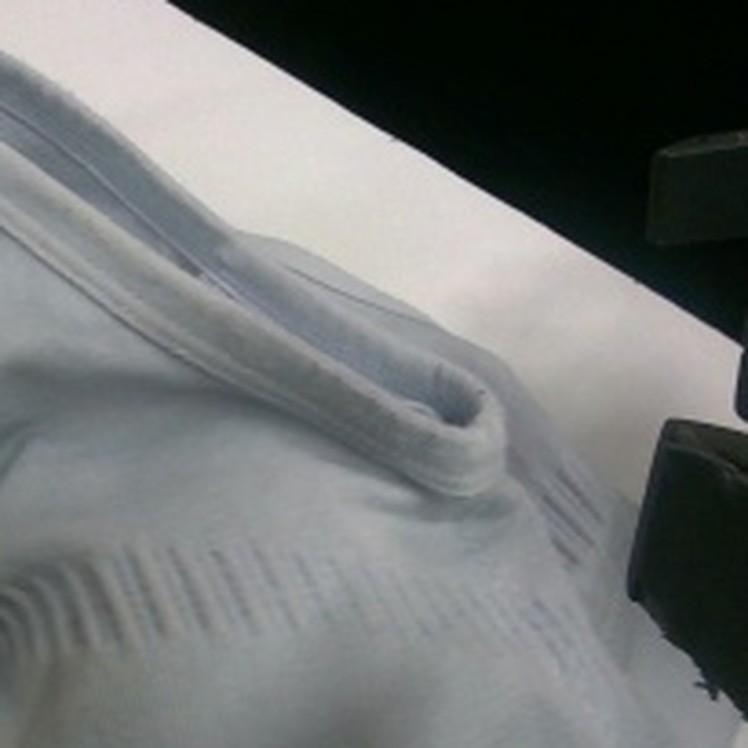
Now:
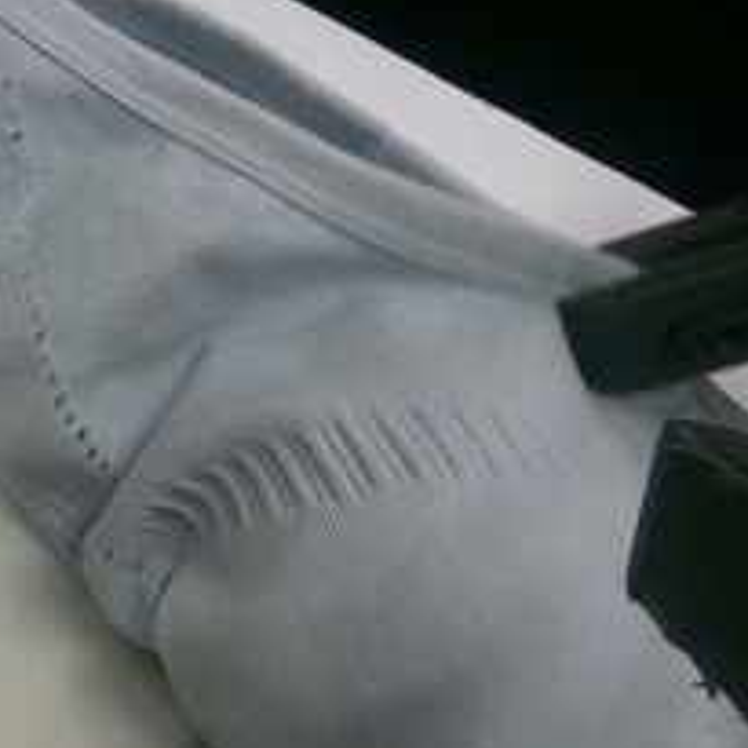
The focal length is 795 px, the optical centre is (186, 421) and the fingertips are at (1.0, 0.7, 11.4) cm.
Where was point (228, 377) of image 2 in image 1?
[32, 494]
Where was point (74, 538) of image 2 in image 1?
out of view
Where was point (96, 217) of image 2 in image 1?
out of view
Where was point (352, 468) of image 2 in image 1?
[140, 610]
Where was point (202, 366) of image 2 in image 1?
[9, 478]
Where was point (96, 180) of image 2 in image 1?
out of view
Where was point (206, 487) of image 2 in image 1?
[2, 610]
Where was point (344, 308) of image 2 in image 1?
[164, 429]
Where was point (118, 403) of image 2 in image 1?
out of view
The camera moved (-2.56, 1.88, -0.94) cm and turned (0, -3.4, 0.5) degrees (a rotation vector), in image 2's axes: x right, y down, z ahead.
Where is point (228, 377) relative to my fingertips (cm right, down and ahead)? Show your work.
Same point in image 1: (32, 494)
Lens distortion: small
Corrected for the turn = (32, 494) rotated by (0, 3.4, -0.5) degrees = (81, 494)
Parallax in x = 81 − 228 = -147 px
Pixels from centre = 81 − 186 = -105 px
Depth = (focal length × move right − pixels from centre × move ahead) / parallax = (795 × (-2.56) − (-105) × (-0.94)) / (-147) = (-2035.2 − 98.7) / (-147) = -2133.9 / (-147) = 14.5 cm
Right of the camera = (x − centre x) × depth / focal length = (228 − 186) × 14.5 / 795 = 0.8 cm
Down from the camera = (y − centre y) × depth / focal length = (377 − 421) × 14.5 / 795 = -0.8 cm
From the fingertips = (right, down, depth) − fingertips = (0.8, -0.8, 14.5) − (1.0, 0.7, 11.4) = (-0.2, -1.5, 3.1) cm
Between the fingers? no
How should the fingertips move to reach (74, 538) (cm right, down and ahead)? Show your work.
Same point in image 1: out of view, so can't triangulate
Depth by eye ≈ 17.4 cm
Right of the camera = (x − centre x) × depth / focal length = (74 − 186) × 17.4 / 795 = -2.5 cm
Down from the camera = (y − centre y) × depth / focal length = (538 − 421) × 17.4 / 795 = 2.6 cm
From the fingertips = (right, down, depth) − fingertips = (-2.5, 2.6, 17.4) − (1.0, 0.7, 11.4) = (-3.5, 1.9, 6.0) cm
Between the fingers? no
